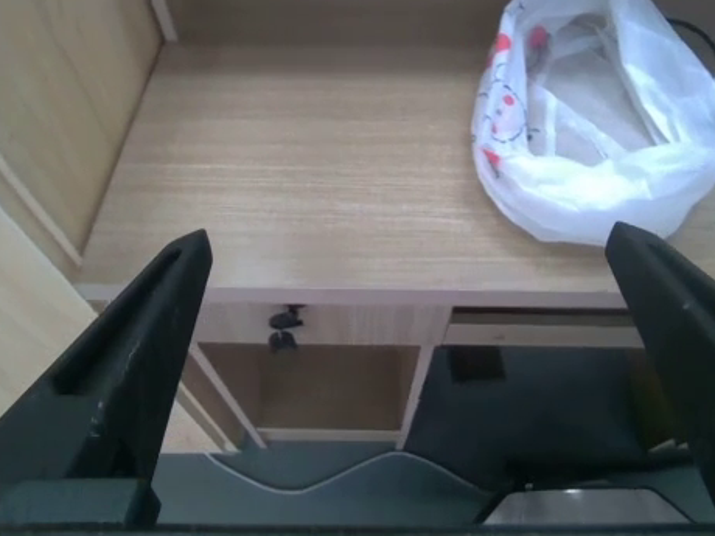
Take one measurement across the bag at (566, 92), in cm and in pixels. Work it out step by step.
Physical size ~ 26.1 cm
Edges: (504, 14), (675, 230)
Size in the image = sqrt((675 - 504)**2 + (230 - 14)**2) = 275 px
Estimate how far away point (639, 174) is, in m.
0.39
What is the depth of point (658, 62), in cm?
51.2
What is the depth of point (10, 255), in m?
0.41
